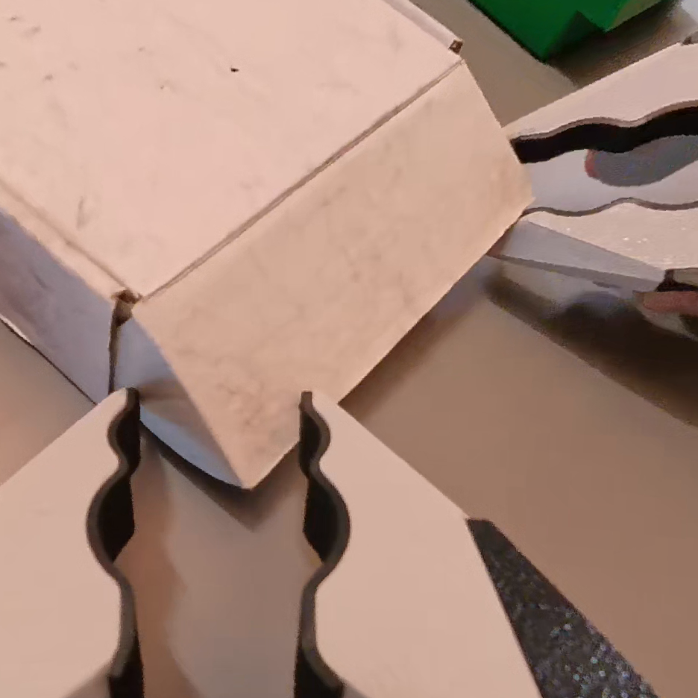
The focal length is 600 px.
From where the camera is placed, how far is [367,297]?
17.3cm

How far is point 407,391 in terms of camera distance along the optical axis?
210 mm

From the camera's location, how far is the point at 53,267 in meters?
0.13

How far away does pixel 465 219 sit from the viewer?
0.21 m

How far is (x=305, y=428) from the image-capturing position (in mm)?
126

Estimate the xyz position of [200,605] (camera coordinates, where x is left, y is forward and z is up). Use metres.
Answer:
(0.039, 0.144, -0.068)

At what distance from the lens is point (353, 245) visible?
0.560 ft

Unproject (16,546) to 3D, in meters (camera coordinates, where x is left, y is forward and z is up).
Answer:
(0.049, 0.076, -0.029)

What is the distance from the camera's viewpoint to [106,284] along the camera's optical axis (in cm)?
12.4

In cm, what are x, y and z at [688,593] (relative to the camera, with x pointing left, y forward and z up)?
(-10.5, 20.9, -8.1)

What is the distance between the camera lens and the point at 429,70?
0.20 meters

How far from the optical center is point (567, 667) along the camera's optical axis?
0.241ft
